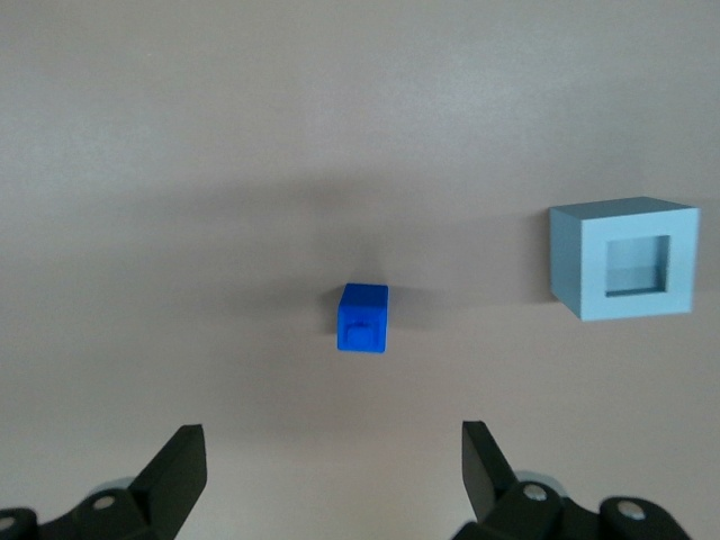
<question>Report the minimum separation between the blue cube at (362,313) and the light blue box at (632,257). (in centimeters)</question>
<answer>16.0 cm</answer>
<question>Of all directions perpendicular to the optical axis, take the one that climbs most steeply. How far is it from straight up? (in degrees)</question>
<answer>73 deg</answer>
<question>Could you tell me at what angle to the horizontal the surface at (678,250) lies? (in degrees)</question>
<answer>2 deg</answer>
